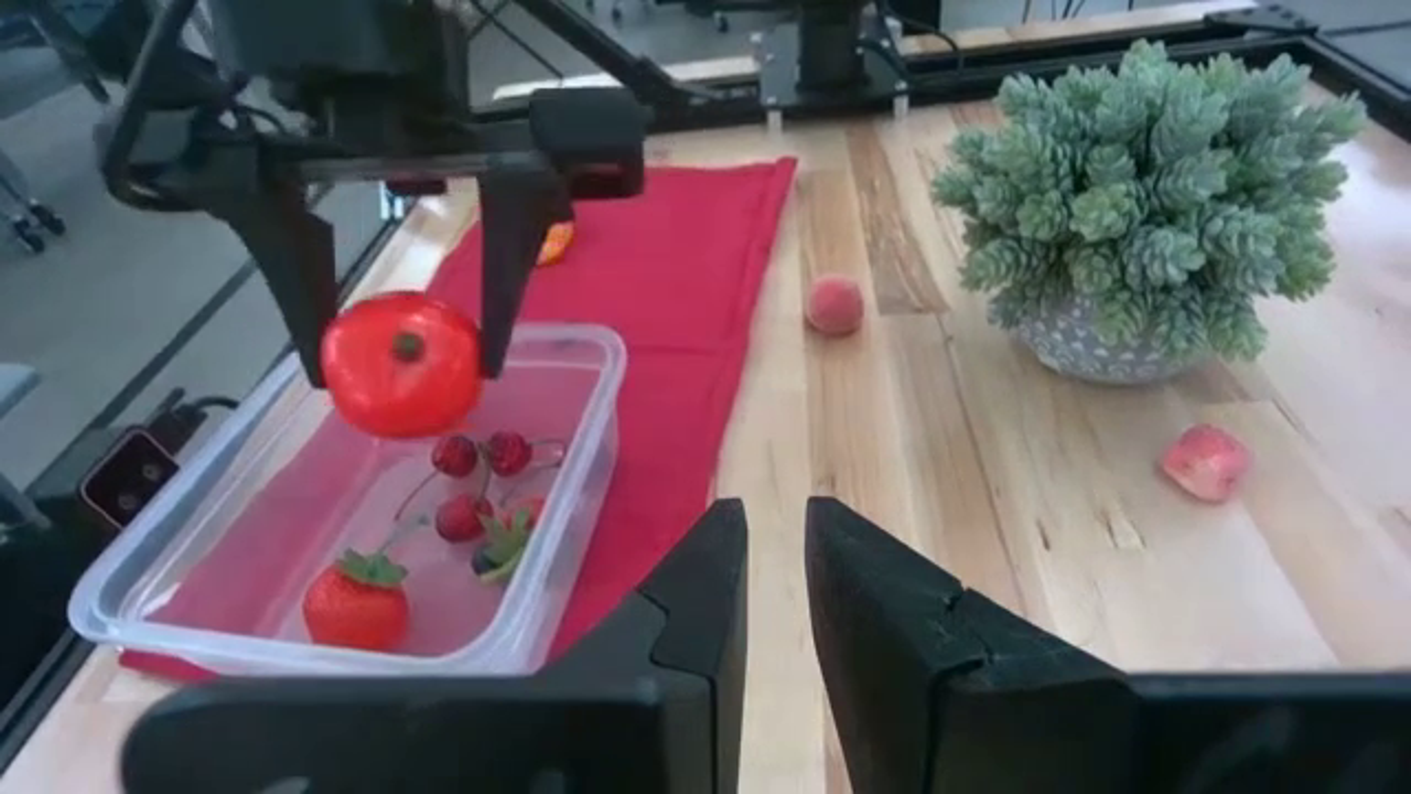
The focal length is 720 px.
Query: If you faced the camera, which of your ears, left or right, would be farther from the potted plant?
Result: Right.
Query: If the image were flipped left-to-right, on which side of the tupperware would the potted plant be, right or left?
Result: Left.
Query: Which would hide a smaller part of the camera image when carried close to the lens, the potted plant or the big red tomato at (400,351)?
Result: The big red tomato.
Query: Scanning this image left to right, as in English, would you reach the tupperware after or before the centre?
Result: Before.
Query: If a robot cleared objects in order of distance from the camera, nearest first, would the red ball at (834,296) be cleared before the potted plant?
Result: No.
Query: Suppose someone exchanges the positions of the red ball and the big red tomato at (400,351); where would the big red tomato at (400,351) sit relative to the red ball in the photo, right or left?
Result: Right.
